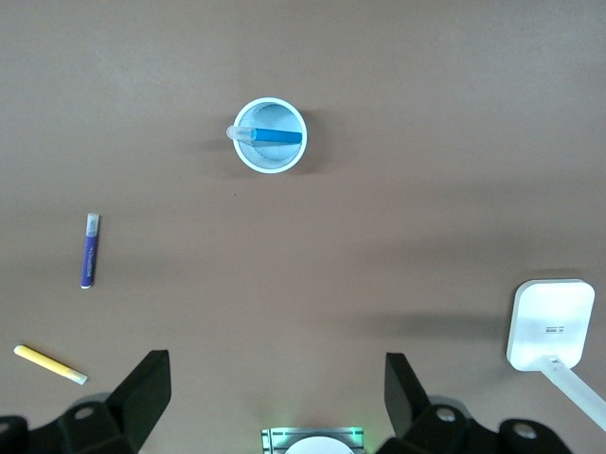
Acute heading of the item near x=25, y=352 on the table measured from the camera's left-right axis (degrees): 31
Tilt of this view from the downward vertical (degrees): 17
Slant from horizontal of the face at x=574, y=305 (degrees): 1
